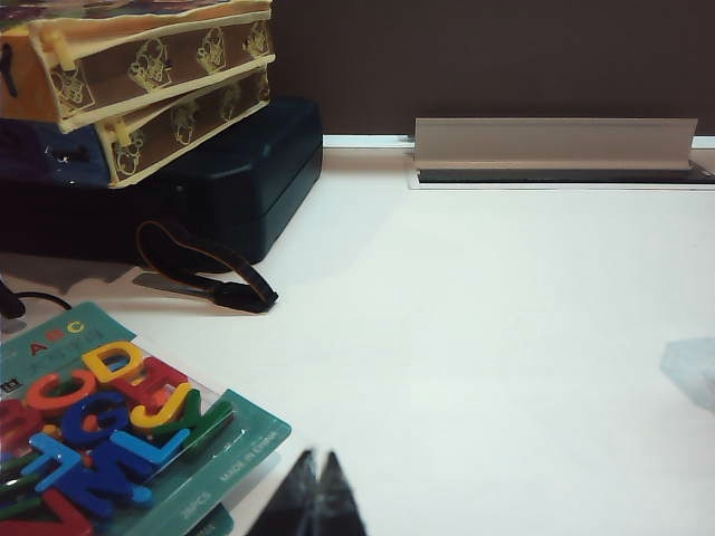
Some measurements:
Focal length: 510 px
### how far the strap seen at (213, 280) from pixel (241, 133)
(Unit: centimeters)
Approximately 15.6 centimeters

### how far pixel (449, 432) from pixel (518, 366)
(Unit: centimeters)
Approximately 7.7 centimeters

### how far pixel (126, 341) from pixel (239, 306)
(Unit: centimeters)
Approximately 9.4 centimeters

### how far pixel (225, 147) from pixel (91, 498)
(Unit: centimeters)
Approximately 30.9 centimeters

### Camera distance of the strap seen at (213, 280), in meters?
Approximately 0.410 meters

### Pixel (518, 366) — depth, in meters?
Approximately 0.337 meters

